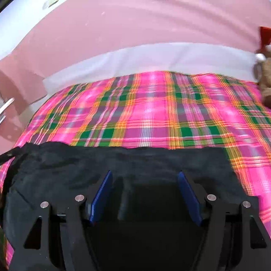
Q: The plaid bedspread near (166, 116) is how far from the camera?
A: Around 35.2cm.
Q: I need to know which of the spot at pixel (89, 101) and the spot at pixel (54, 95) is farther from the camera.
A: The spot at pixel (54, 95).
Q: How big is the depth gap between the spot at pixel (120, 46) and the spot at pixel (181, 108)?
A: Around 15.5cm.
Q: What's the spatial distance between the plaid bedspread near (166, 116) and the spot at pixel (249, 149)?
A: Around 24.3cm.
